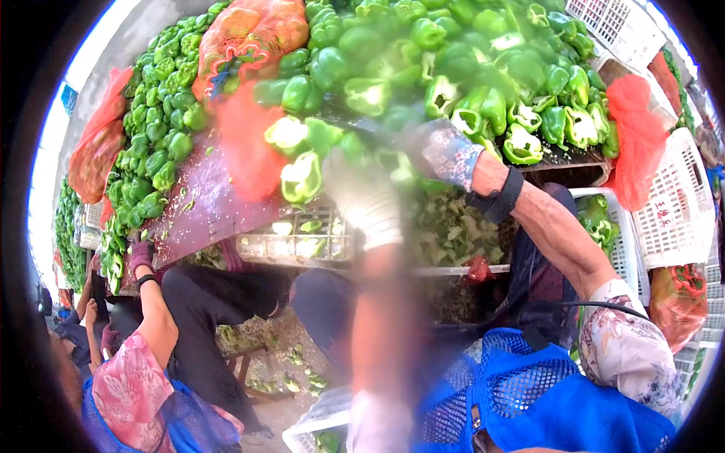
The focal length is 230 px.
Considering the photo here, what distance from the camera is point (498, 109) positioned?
0.336m

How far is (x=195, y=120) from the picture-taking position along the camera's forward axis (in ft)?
1.558

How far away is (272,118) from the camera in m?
0.403

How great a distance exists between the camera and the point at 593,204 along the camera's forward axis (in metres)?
0.430

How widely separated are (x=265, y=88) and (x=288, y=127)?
0.437ft

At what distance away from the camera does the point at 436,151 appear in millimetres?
265

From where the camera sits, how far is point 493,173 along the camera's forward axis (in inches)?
9.93

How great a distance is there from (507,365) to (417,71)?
591mm

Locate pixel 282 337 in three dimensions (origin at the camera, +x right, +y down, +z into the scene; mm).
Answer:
(-366, 376, 729)

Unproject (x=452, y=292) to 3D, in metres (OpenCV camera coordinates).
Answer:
(0.218, 0.185, 0.696)

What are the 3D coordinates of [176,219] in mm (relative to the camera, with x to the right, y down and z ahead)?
(-592, -41, 467)

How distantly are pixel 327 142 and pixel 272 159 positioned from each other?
122mm

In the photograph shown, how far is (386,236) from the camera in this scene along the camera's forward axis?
338mm

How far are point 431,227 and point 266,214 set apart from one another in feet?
1.325

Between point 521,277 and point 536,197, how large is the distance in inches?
7.82

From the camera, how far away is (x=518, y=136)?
353 millimetres

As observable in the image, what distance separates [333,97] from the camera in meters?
0.456

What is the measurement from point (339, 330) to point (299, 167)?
0.285 metres
